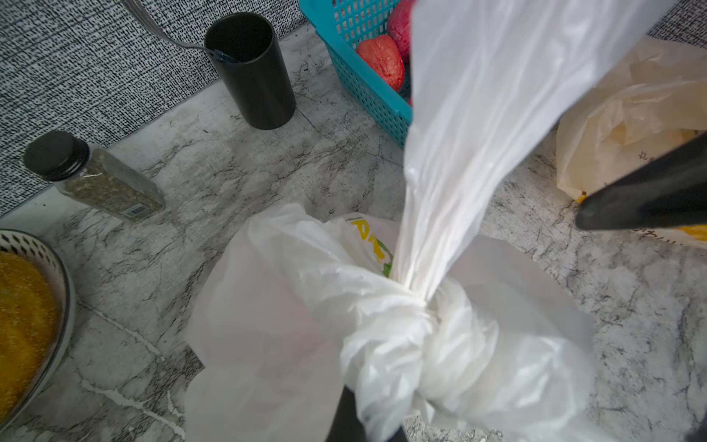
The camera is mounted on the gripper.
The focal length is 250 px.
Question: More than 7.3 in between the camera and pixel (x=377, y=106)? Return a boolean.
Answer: True

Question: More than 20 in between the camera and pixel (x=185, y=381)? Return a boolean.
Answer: False

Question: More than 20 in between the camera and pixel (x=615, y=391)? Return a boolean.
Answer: False

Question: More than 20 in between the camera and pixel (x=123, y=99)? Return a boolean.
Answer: False

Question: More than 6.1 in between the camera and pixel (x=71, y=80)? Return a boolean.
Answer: True

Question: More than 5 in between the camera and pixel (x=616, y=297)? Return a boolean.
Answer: True

